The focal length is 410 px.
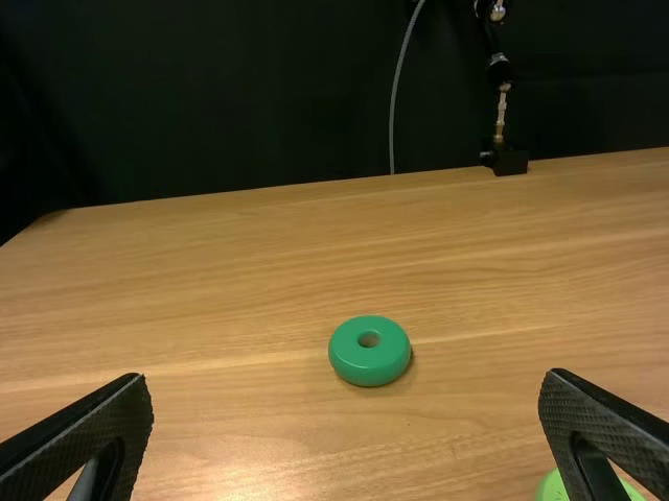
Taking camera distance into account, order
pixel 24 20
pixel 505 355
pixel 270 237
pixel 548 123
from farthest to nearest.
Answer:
pixel 548 123 > pixel 24 20 > pixel 270 237 > pixel 505 355

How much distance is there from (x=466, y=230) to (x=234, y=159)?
0.41m

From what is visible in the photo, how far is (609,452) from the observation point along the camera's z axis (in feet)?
0.20

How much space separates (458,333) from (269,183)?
48.1cm

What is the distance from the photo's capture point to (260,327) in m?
0.34

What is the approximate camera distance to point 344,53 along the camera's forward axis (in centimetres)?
61.5

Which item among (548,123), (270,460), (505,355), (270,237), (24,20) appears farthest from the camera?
(548,123)

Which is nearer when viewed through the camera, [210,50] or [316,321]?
[316,321]

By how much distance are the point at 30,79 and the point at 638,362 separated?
79.9cm

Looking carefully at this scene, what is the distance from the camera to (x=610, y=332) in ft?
0.99

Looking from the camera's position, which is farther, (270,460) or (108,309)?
(108,309)

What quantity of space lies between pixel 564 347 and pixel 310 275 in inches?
8.75

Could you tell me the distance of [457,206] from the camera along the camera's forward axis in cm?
50.1

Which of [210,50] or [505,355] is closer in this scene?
[505,355]

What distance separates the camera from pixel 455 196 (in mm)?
526

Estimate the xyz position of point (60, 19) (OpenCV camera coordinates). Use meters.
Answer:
(-0.385, -0.318, 0.561)

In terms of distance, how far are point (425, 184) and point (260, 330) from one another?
0.34m

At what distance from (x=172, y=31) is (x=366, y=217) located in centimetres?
39.4

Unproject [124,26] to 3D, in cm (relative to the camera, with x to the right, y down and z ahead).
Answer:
(-30.1, -31.5, 57.2)

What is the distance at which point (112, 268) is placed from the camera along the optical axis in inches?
17.32

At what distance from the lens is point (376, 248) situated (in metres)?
0.43

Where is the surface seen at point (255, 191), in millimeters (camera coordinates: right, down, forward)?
(-120, -83, 595)

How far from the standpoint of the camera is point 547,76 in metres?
0.67
